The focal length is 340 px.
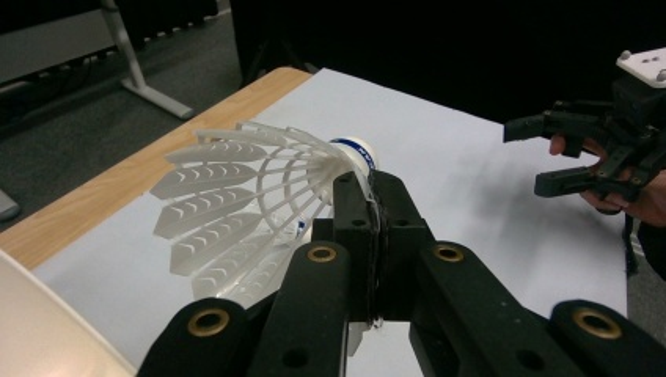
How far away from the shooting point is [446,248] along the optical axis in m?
0.076

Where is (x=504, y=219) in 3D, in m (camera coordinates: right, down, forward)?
(0.204, 0.036, 0.399)

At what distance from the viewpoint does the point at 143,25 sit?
2107mm

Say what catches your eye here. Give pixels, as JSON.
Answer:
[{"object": "white shuttlecock", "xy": [253, 195]}]

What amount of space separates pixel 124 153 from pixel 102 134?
19.5 cm

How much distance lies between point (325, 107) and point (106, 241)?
0.353 meters

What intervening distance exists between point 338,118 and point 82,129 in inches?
59.72

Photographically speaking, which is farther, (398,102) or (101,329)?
(398,102)

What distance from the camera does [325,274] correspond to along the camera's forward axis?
67 millimetres

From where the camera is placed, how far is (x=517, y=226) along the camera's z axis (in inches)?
15.43

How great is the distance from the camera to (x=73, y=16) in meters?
1.431

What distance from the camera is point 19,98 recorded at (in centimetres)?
167.6

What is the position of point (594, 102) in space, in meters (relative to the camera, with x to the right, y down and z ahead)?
(0.274, -0.090, 0.352)

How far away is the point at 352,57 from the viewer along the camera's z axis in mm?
1312

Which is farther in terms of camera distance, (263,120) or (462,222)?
(263,120)

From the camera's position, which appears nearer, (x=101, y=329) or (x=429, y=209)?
(x=101, y=329)

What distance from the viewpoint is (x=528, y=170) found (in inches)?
18.23

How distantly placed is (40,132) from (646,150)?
1988 millimetres
